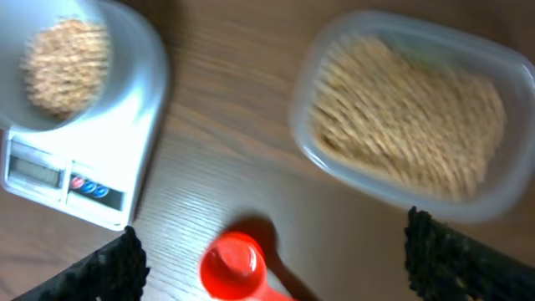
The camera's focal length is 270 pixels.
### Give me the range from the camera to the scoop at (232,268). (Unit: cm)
Close to 27.8 centimeters.

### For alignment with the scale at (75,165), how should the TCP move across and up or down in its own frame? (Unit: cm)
It's 19.8 centimeters left and 6.1 centimeters down.

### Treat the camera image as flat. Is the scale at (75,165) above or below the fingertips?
In the camera image, the scale at (75,165) is above the fingertips.

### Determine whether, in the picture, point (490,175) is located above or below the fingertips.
In the picture, point (490,175) is above the fingertips.

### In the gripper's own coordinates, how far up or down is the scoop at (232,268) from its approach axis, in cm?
The scoop at (232,268) is 15.7 centimeters down.

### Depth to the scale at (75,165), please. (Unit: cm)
27.9 centimeters.

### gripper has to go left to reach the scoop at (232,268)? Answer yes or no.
Yes

